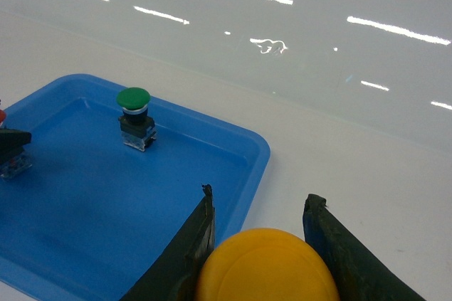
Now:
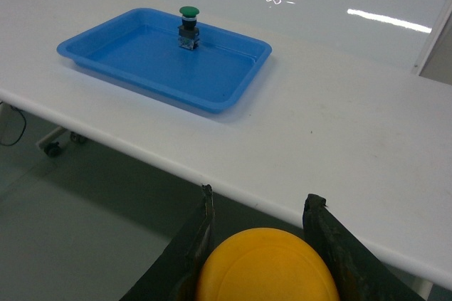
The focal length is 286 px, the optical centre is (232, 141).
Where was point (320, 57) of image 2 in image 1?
[343, 143]
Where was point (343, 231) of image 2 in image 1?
on the gripper
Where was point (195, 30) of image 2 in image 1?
[146, 124]
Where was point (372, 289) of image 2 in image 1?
on the gripper
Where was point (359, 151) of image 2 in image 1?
out of view
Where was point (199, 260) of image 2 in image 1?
on the gripper
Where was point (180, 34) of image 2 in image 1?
[123, 129]
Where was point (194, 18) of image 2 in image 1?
[143, 109]
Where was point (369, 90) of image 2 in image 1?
[425, 213]
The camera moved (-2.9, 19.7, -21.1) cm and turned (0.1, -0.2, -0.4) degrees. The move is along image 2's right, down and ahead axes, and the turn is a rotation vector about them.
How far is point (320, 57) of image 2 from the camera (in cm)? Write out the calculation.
Match in image 1: (343, 143)
Lens distortion: small
Without the rotation = (343, 143) rotated by (-0.1, 0.2, 0.4) degrees = (344, 144)
Parallax in y = 144 - 57 = 87 px
Pixels from centre = 144 - 141 = 3 px
Depth = (focal length × move down - pixels from centre × move ahead) / parallax = (286 × 19.7 - 3 × (-21.1)) / 87 = (5634.2 - (-63.3)) / 87 = 5697.5 / 87 = 65.5 cm
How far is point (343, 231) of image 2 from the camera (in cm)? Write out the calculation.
Match in image 1: it moves with the camera, so can't triangulate
Depth by eye ≈ 8.0 cm
